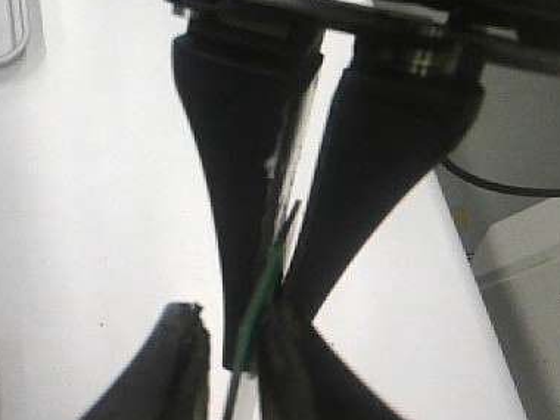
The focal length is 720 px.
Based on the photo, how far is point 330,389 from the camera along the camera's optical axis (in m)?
0.092

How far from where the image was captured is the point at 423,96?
0.376ft

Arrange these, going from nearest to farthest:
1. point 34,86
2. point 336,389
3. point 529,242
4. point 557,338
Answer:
1. point 336,389
2. point 34,86
3. point 557,338
4. point 529,242

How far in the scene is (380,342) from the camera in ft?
1.043

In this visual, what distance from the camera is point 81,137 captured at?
0.349 metres

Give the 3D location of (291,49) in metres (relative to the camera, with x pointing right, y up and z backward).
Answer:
(0.002, 0.026, -0.116)

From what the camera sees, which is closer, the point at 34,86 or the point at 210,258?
the point at 210,258

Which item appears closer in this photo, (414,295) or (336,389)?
(336,389)

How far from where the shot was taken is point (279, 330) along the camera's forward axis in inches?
4.37

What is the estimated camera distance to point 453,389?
1.025 ft

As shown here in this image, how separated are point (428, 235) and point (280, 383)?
25.3 centimetres

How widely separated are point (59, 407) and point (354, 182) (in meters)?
0.221

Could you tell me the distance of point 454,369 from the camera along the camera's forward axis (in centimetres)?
31.6

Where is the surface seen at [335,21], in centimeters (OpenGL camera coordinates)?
(0.9, 3.0, -11.6)

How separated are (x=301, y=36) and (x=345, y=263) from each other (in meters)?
0.044

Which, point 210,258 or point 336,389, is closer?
point 336,389

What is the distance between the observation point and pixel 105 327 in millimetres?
314

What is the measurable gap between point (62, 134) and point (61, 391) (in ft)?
0.406

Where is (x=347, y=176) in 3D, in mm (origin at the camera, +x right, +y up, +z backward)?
(12, 6, -125)

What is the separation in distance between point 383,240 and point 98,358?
0.138 meters

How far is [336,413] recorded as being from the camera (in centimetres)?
8.6

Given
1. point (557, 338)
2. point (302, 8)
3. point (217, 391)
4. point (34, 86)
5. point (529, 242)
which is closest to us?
point (302, 8)

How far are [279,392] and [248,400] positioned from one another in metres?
0.061
